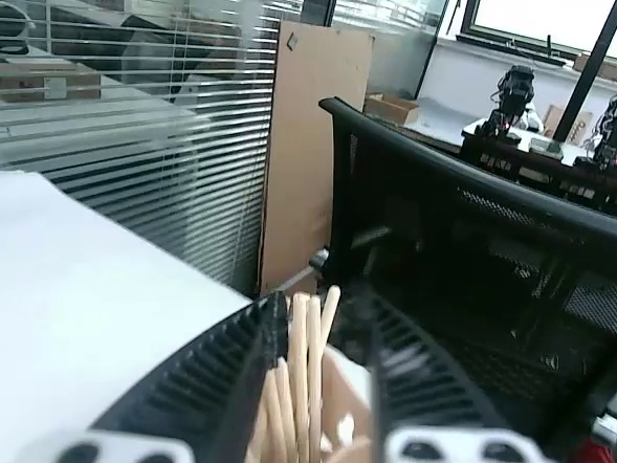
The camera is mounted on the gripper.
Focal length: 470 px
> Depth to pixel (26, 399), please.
35.5 cm.
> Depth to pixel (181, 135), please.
101.9 cm.
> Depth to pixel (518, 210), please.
46.4 cm.
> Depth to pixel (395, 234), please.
67.3 cm.
